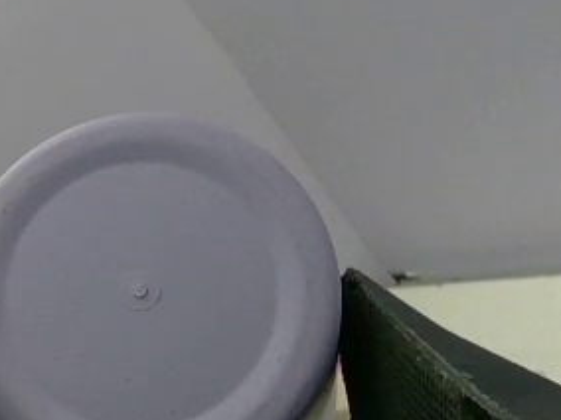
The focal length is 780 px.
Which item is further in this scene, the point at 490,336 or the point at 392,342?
the point at 490,336

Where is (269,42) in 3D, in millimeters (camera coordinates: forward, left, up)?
(903, 14, 195)

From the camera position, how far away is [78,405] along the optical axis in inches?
4.20

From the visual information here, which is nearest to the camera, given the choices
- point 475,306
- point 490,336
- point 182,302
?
point 182,302

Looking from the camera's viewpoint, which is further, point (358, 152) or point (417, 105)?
point (358, 152)

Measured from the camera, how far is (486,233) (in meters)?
0.886

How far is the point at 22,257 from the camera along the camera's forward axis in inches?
4.53

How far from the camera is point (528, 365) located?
71.3 cm

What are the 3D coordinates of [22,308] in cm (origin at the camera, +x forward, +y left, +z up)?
(11.2, 3.8, -1.5)

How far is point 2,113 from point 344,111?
383 mm

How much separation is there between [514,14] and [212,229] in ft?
2.046

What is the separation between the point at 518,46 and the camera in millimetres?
700

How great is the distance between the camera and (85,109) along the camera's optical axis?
860mm

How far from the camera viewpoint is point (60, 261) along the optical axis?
0.115 meters

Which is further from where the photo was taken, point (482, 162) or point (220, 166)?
point (482, 162)

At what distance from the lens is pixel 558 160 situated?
75.8 cm

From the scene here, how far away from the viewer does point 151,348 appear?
0.110 metres

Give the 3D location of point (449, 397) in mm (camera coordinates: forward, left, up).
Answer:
(101, -21, -23)

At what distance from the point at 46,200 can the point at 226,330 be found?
0.115 ft

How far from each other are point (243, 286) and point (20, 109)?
76.7 cm

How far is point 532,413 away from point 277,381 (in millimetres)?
34

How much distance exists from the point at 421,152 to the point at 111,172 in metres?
0.767

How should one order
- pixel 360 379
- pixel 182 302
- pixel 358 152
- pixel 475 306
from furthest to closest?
pixel 358 152, pixel 475 306, pixel 360 379, pixel 182 302
